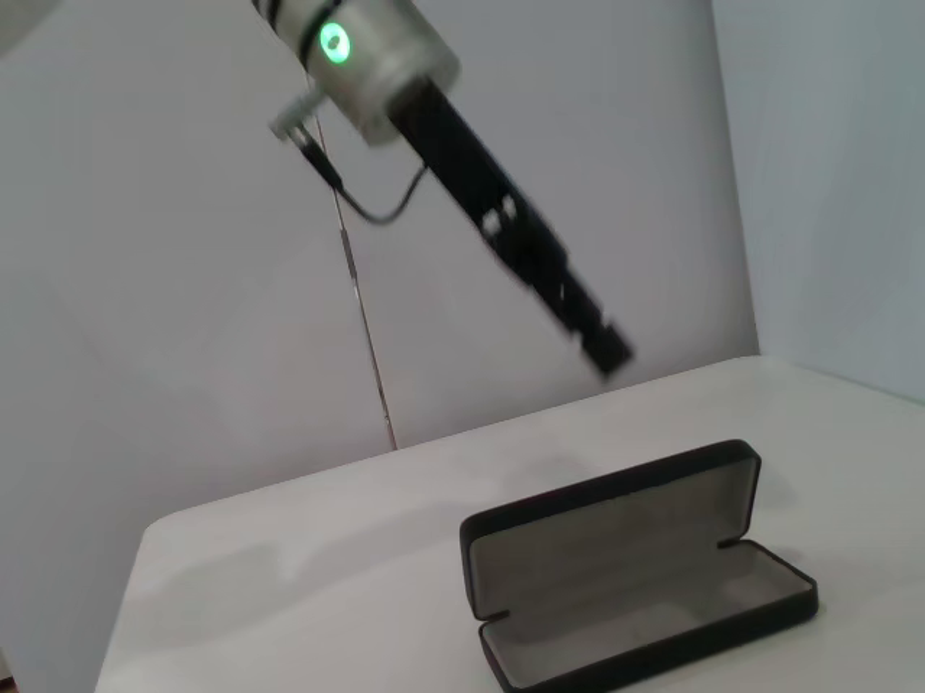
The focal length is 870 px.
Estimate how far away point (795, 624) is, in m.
0.464
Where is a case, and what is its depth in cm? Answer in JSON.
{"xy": [638, 583], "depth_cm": 51.4}
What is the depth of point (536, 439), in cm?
81.3
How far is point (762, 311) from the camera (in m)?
0.882
